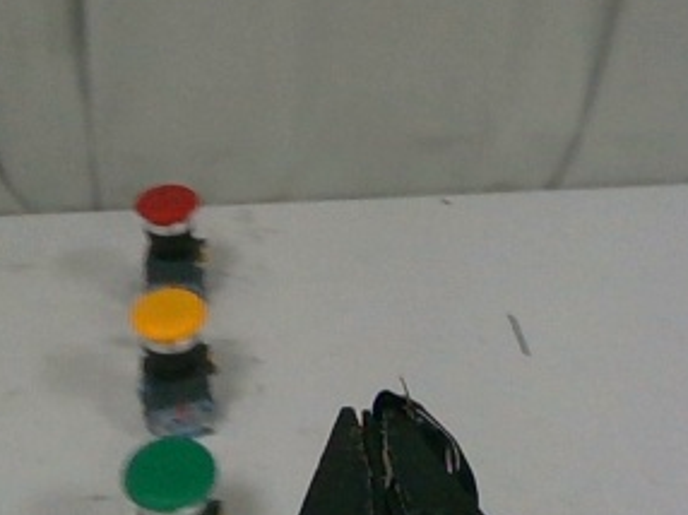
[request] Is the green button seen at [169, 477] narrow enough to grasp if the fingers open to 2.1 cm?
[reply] no
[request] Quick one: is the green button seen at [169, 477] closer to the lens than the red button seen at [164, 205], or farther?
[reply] closer
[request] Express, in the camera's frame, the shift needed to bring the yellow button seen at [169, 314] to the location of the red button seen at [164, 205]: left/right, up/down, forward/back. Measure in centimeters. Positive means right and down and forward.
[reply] (-1.1, -5.3, 9.1)
